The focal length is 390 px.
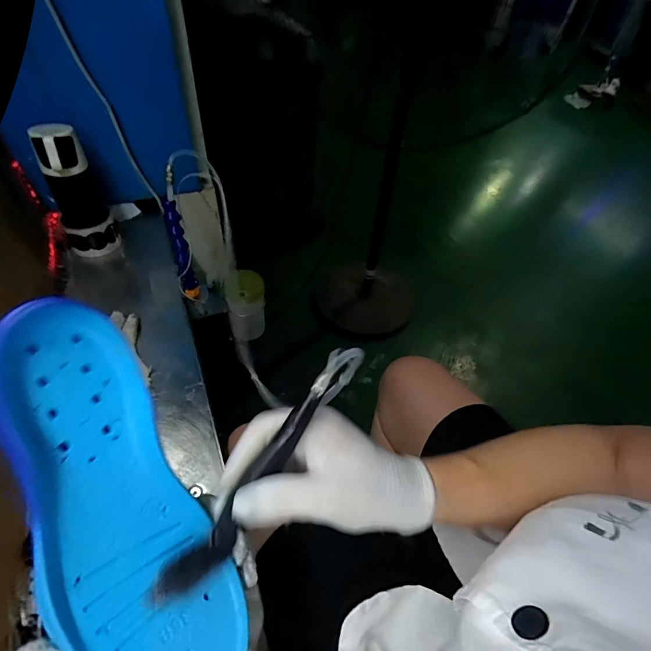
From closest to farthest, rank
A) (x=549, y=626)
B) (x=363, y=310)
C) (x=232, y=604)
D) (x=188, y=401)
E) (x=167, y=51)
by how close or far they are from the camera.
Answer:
(x=549, y=626) < (x=232, y=604) < (x=188, y=401) < (x=167, y=51) < (x=363, y=310)

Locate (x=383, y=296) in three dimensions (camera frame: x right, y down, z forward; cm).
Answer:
(24.9, -12.3, 167.5)

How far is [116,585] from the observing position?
0.23 meters

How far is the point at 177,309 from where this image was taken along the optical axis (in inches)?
24.71

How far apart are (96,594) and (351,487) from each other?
159mm

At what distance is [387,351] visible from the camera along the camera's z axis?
1597 mm

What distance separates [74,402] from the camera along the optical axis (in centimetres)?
24.7

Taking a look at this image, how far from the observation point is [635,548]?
0.20 metres

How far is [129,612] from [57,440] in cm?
11.1

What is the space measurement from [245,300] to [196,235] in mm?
262

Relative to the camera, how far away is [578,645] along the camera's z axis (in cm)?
17.3

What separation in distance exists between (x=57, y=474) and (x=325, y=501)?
0.16m

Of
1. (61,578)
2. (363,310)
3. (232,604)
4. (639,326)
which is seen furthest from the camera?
(639,326)

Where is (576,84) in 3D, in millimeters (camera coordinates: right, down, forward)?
(1372, -1315, 2144)

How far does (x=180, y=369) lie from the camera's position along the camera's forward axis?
0.56 meters

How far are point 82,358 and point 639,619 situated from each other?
32.9 centimetres

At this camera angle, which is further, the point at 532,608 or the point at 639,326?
the point at 639,326

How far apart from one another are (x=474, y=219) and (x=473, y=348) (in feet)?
3.97

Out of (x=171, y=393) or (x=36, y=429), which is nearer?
(x=36, y=429)

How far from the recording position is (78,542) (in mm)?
228

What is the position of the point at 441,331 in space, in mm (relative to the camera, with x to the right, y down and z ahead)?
(503, 24, 1704)

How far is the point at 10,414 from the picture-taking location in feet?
0.72

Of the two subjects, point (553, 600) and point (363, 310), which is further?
point (363, 310)
